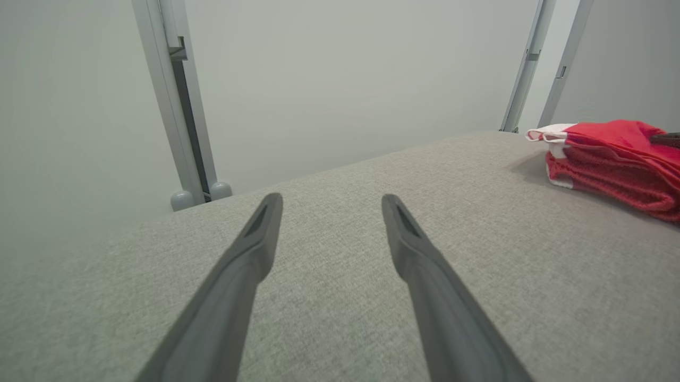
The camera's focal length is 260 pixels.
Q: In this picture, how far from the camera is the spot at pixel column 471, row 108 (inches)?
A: 30.5 inches
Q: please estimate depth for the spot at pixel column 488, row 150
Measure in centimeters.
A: 38.2 centimeters
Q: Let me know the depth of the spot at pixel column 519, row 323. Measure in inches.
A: 5.3 inches
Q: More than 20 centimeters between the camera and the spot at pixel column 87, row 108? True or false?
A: true
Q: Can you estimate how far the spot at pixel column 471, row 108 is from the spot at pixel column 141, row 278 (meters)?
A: 0.856 meters
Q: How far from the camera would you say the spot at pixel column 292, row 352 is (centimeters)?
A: 12.1 centimeters
